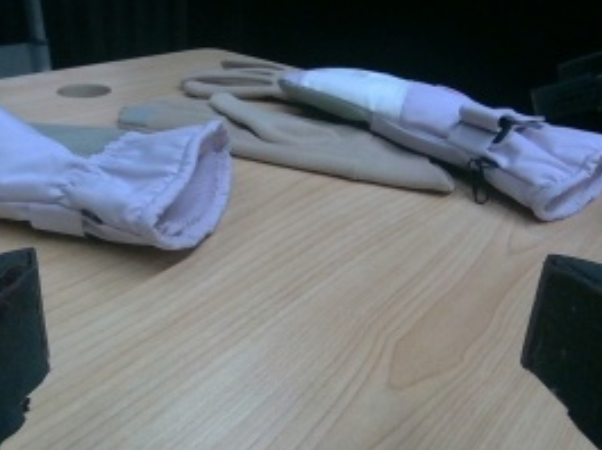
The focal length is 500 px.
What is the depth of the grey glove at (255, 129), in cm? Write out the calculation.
Physical size ≈ 23.2 cm
Opposite edges: (143, 102), (450, 178)
Apparent size = √((450 - 143)² + (178 - 102)²) = 316 px
Distance from the camera = focal length × physical size / apparent size = 500 × 23.2 / 316 = 36.7 cm
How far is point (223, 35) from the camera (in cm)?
82.0
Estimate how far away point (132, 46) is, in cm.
92.9
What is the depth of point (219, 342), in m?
0.19
